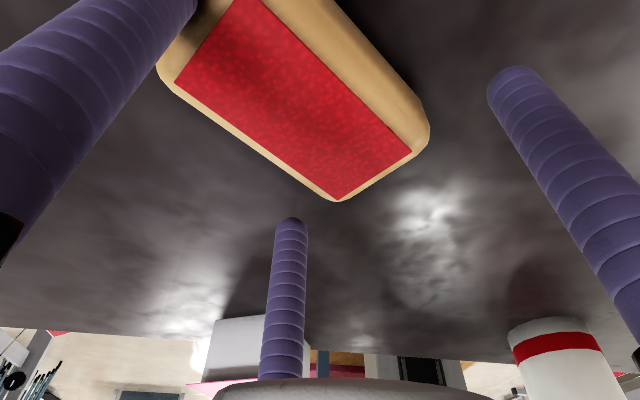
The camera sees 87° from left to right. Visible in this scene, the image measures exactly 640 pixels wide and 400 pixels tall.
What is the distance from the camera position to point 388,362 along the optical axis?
91.0 centimetres

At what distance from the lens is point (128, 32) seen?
0.065 m

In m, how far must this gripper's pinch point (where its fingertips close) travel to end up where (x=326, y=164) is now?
0.019

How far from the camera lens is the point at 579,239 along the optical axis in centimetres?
7.7

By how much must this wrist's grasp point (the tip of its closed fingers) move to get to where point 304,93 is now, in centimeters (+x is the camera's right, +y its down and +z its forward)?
(-0.8, -0.3, -2.3)

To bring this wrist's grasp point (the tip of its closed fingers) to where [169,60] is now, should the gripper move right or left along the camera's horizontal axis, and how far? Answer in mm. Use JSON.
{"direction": "left", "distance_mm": 52}

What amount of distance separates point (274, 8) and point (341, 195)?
0.256ft

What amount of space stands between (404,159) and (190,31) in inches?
3.50

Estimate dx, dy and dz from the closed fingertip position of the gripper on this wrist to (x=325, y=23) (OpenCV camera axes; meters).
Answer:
(-0.001, -0.021, -0.033)

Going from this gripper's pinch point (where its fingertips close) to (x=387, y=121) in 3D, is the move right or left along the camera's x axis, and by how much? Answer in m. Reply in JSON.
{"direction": "right", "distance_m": 0.022}

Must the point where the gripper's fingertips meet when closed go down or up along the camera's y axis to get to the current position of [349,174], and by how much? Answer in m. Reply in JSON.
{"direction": "down", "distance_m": 0.022}

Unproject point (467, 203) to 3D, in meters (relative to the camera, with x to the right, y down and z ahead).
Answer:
(0.090, 0.002, 0.207)

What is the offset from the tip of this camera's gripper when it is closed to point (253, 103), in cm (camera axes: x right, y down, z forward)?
(-2.6, 0.0, -2.0)

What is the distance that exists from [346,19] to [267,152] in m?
0.056

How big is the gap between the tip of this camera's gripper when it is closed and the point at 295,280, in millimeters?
71

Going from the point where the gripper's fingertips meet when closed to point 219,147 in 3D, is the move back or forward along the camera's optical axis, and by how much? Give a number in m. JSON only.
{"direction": "forward", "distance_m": 0.040}

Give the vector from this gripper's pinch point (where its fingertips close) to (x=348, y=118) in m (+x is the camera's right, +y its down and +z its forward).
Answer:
(0.007, 0.004, -0.016)

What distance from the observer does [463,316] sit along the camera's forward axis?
1.050 ft

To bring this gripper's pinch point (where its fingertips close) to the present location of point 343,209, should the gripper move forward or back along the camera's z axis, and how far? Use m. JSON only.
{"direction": "forward", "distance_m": 0.075}

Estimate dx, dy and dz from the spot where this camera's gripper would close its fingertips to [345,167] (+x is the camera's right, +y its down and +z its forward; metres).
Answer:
(0.007, 0.020, 0.001)
